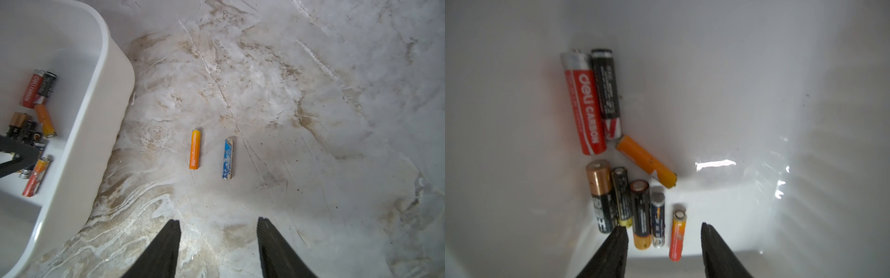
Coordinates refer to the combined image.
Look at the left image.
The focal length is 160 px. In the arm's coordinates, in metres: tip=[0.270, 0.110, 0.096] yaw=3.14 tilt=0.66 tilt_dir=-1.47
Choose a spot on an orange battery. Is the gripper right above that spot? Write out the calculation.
Orange battery: pixel (195, 150)
Spot straight below the gripper: (225, 201)
Gap right in the image ≈ -0.035 m
Gap up in the image ≈ 0.053 m
Image right, in the arm's axes = (cos(yaw), sin(yaw)) = (cos(3.14), sin(3.14)) = (-1.000, 0.002)
Image up, in the arm's axes = (-sin(yaw), cos(yaw)) = (-0.002, -1.000)
Move = gap right * image right + gap up * image up = -0.035 * (-1.000, 0.002) + 0.053 * (-0.002, -1.000) = (0.035, -0.053) m
New position = tip + move = (0.270, 0.110) + (0.035, -0.053) = (0.305, 0.057) m
Length of the move = sqrt(0.035^2 + (-0.053)^2) = 0.064 m
Lined up (within 0.02 m)? 0.064 >= 0.02, so no
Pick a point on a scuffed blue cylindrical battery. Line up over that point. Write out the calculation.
Scuffed blue cylindrical battery: pixel (228, 159)
Spot straight below the gripper: (225, 201)
Gap right in the image ≈ 0.002 m
Gap up in the image ≈ 0.043 m
Image right, in the arm's axes = (cos(yaw), sin(yaw)) = (cos(3.14), sin(3.14)) = (-1.000, 0.002)
Image up, in the arm's axes = (-sin(yaw), cos(yaw)) = (-0.002, -1.000)
Move = gap right * image right + gap up * image up = 0.002 * (-1.000, 0.002) + 0.043 * (-0.002, -1.000) = (-0.002, -0.043) m
New position = tip + move = (0.270, 0.110) + (-0.002, -0.043) = (0.268, 0.067) m
Length of the move = sqrt((-0.002)^2 + (-0.043)^2) = 0.043 m
Lined up already (within 0.02 m)? 0.043 >= 0.02, so no
